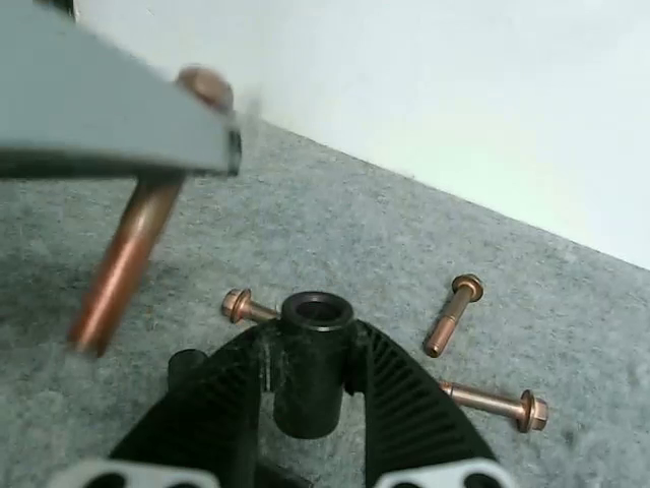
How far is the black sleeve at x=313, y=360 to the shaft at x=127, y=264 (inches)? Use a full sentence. The segment joining the black sleeve at x=313, y=360 and the shaft at x=127, y=264 has a length of 2.0 in.
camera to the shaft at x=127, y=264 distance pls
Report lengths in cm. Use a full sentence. Measured from the camera, the shaft at x=127, y=264 is 9.8 cm away.
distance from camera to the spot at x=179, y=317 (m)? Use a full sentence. From where the picture was taken, the spot at x=179, y=317 is about 0.238 m away.
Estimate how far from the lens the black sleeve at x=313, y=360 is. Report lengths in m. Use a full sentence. The camera sees the black sleeve at x=313, y=360 at a depth of 0.119 m.
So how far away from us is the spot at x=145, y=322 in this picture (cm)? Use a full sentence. The spot at x=145, y=322 lies at roughly 23.1 cm from the camera.
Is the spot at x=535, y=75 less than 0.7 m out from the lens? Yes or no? Yes
